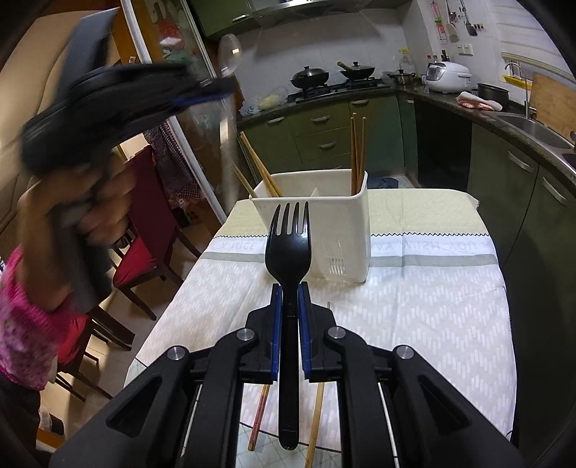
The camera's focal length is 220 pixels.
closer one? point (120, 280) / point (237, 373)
Point (237, 373).
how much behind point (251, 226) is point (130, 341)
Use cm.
Roughly 70.1 centimetres.
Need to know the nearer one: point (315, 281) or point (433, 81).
Point (315, 281).
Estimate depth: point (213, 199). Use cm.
Roughly 114.0 centimetres.
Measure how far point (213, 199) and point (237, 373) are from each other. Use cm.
Roughly 117.0 centimetres.
